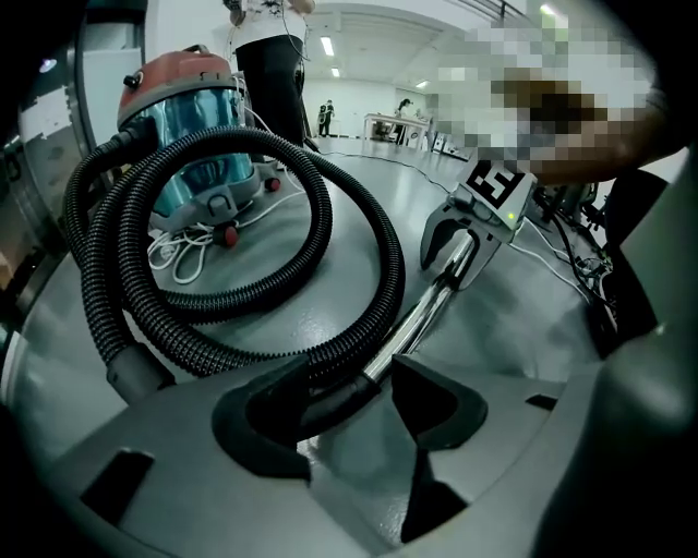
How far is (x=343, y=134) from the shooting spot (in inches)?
231.80

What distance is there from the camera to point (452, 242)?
37.7cm

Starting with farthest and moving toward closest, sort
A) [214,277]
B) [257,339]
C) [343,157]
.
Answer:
[343,157] → [214,277] → [257,339]

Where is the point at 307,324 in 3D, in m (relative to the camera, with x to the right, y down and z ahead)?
(-0.056, 0.065, 0.211)

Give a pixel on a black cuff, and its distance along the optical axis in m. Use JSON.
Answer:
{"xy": [339, 404], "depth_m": 0.135}

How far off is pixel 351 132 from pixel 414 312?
839.7 cm

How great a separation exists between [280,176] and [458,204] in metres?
0.710

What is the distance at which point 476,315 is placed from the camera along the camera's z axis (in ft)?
0.779

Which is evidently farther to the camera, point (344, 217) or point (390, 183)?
point (390, 183)

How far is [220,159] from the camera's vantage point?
0.259 meters

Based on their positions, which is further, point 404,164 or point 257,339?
point 404,164

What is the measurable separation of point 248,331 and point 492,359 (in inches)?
13.88

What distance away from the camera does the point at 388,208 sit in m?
0.470

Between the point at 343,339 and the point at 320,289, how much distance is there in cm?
9.7

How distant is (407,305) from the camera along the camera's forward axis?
0.799ft

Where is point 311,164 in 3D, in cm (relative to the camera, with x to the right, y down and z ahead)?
(-6.2, -18.6, 24.1)

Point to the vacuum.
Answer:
(194, 131)

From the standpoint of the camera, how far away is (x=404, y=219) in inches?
17.04

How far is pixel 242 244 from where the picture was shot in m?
0.311
